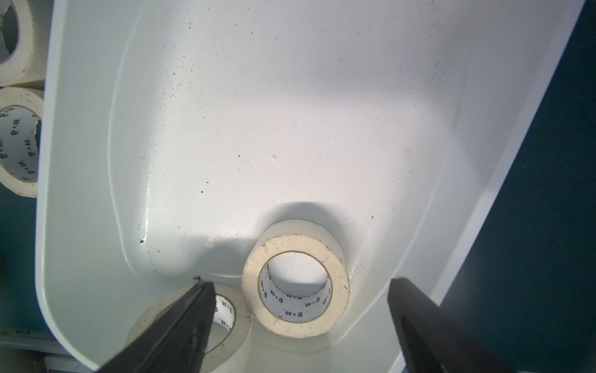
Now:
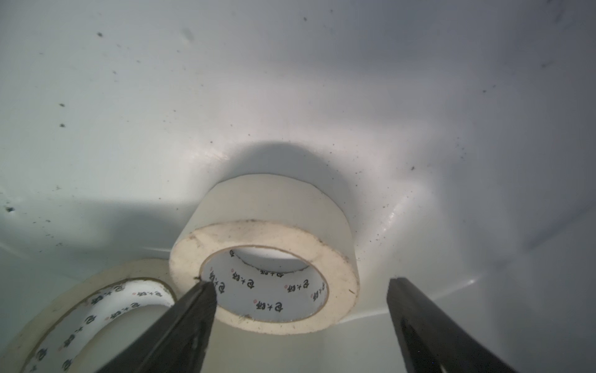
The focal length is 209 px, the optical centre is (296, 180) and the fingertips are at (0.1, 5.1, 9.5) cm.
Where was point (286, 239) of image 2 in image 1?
[311, 246]
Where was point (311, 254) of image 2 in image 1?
[322, 256]
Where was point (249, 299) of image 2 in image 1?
[280, 308]
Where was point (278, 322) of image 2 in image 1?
[299, 322]
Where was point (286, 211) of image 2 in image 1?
[309, 233]
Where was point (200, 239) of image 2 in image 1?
[267, 246]
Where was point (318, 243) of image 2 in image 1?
[326, 249]
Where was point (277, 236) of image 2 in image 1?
[306, 244]
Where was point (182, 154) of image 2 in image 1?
[257, 207]
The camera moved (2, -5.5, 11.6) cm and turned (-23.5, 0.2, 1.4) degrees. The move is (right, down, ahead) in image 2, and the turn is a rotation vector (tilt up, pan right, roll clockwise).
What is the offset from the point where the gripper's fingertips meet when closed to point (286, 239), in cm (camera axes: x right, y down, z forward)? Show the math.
Match in image 1: (311, 246)
Lens distortion: small
Corrected for the turn = (311, 246) rotated by (23.5, -0.2, -1.4) degrees = (310, 158)
Parallax in y = 158 - 239 = -81 px
Pixels from centre = 158 - 180 = -22 px
Depth = (focal length × move down - pixels from centre × move ahead) / parallax = (209 × (-5.5) - (-22) × 11.6) / (-81) = (-1149.5 - (-255.2)) / (-81) = -894.3 / (-81) = 11.0 cm
Right of the camera ≈ -0.5 cm
Down from the camera ≈ 2.9 cm
From the fingertips = (right, down, depth) - fingertips = (-0.5, 2.9, 11.0) - (0.1, 5.1, 9.5) = (-0.6, -2.2, 1.5) cm
Between the fingers? no
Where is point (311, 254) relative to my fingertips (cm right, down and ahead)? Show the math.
Match in image 1: (322, 256)
Lens distortion: small
Corrected for the turn = (322, 256) rotated by (23.5, -0.2, -1.4) degrees = (320, 167)
Parallax in y = 167 - 254 = -87 px
Pixels from centre = 167 - 180 = -13 px
Depth = (focal length × move down - pixels from centre × move ahead) / parallax = (209 × (-5.5) - (-13) × 11.6) / (-87) = (-1149.5 - (-150.8)) / (-87) = -998.7 / (-87) = 11.5 cm
Right of the camera ≈ 0.8 cm
Down from the camera ≈ 3.8 cm
From the fingertips = (right, down, depth) - fingertips = (0.8, 3.8, 11.5) - (0.1, 5.1, 9.5) = (0.7, -1.3, 2.0) cm
Between the fingers? no
